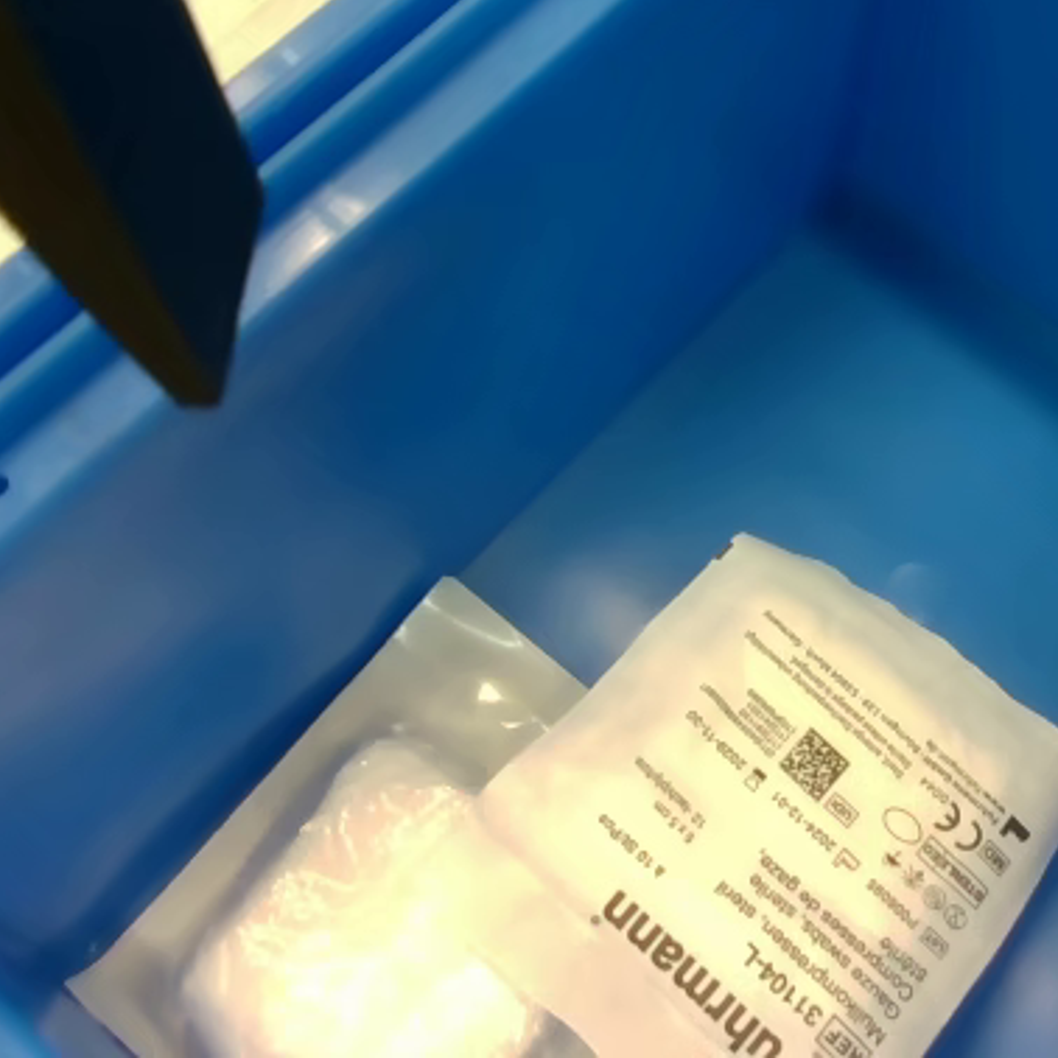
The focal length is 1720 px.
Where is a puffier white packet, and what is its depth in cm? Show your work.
Location: (793, 821)
Endpoints: (582, 700), (962, 995)
Apparent span = √((962 − 582)² + (995 − 700)²) = 481 px
Physical span ≈ 7.3 cm
Distance from the camera = focal length × physical span ÷ apparent span = 1720 × 7.3 ÷ 481 = 26.1 cm
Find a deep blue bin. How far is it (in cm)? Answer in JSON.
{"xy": [911, 188], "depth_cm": 33.8}
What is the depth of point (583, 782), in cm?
27.0
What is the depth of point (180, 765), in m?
0.258
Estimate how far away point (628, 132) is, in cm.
25.0
